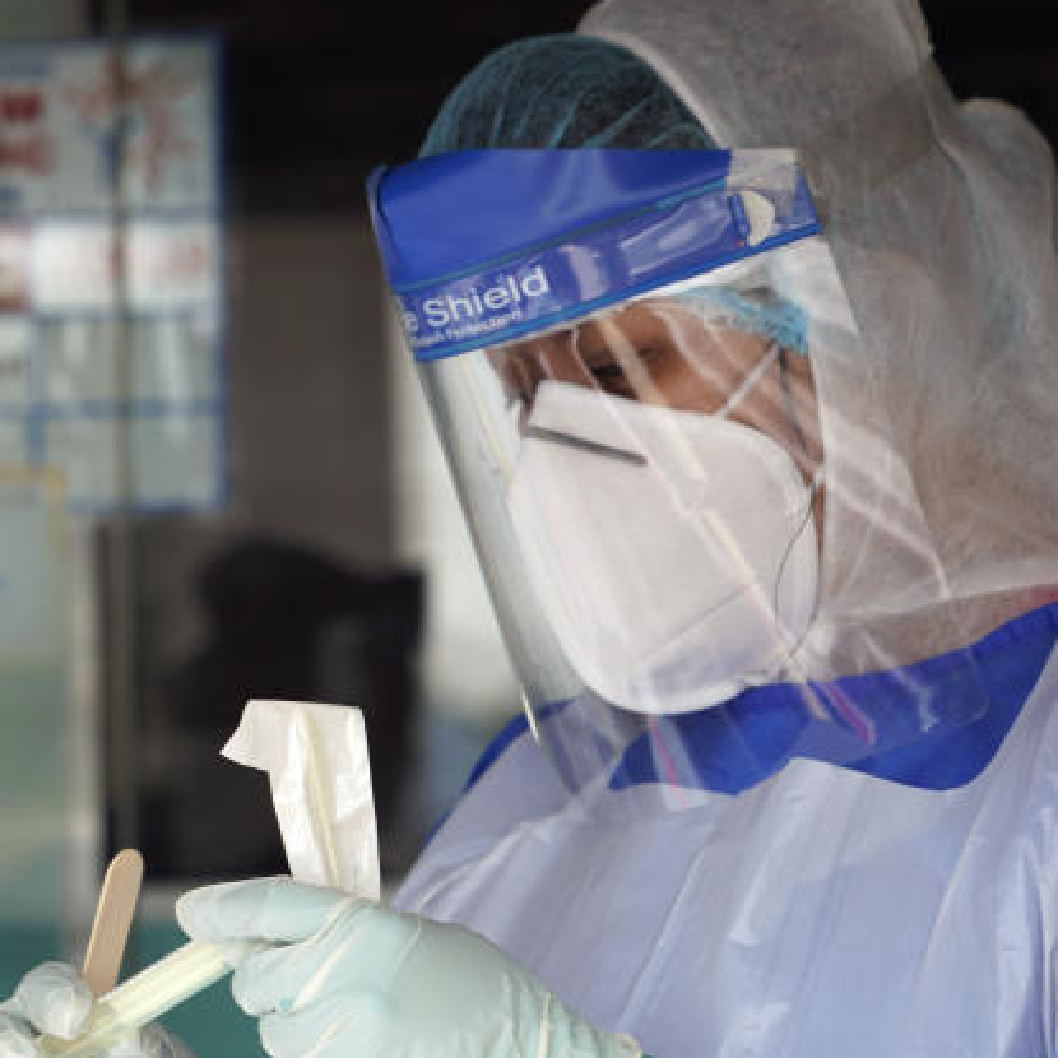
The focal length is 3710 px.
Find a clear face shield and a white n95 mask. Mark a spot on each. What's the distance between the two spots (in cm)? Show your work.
Clear face shield: pixel (669, 462), depth ≈ 135.5 cm
White n95 mask: pixel (664, 546), depth ≈ 136.2 cm
Gap across the image ≈ 3.0 cm
Depth gap = 136.2 - 135.5 = 0.7 cm
Straight-line distance = sqrt(gap across the image^2 + depth gap^2) = sqrt(3.0^2 + 0.7^2) = 3.1 cm
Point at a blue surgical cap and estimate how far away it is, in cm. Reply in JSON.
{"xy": [590, 115], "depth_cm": 138.1}
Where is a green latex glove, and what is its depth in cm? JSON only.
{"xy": [421, 1041], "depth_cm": 123.5}
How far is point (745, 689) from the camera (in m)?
1.397
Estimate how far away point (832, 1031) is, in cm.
132.3
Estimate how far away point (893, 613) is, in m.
1.364
